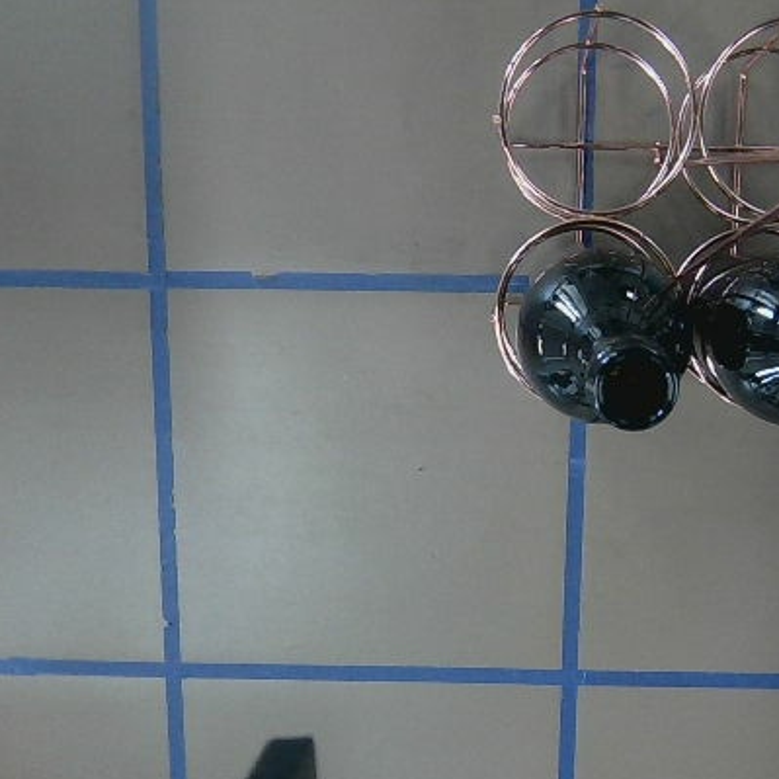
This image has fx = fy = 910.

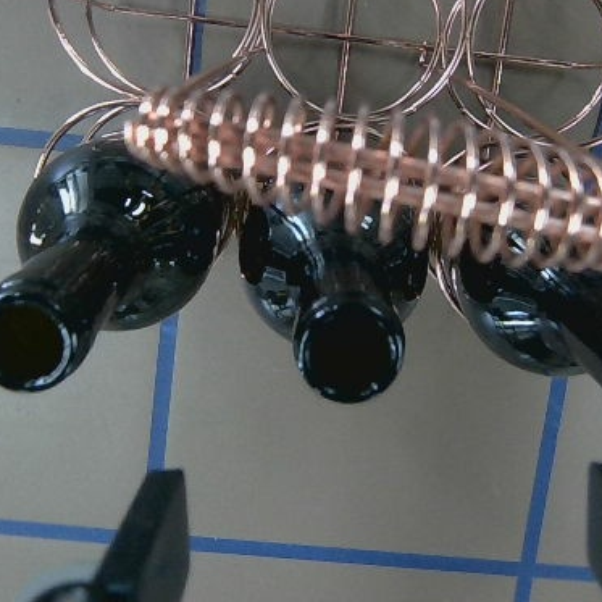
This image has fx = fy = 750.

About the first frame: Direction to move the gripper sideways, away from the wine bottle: left.
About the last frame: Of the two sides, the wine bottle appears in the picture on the left.
